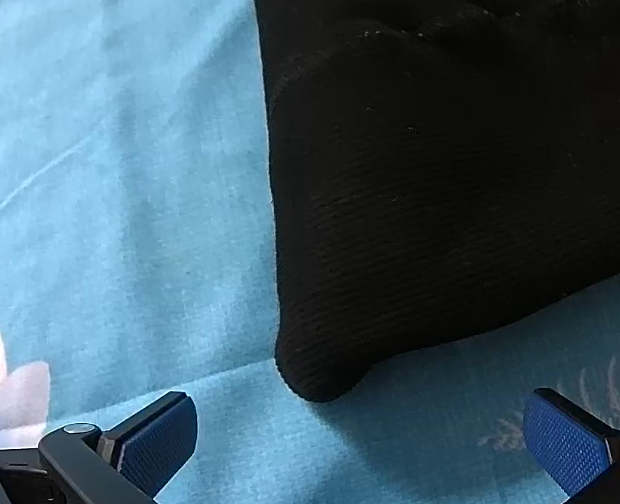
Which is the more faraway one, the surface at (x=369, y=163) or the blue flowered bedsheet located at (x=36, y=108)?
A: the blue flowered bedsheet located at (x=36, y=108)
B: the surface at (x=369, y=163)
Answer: A
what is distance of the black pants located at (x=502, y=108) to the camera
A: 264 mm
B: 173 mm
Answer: B
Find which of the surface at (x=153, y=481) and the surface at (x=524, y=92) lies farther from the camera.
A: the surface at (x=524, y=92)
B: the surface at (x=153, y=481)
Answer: A
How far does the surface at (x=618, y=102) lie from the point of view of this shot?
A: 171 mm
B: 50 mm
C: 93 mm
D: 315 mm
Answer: A
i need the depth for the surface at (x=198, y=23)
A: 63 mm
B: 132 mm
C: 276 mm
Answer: C
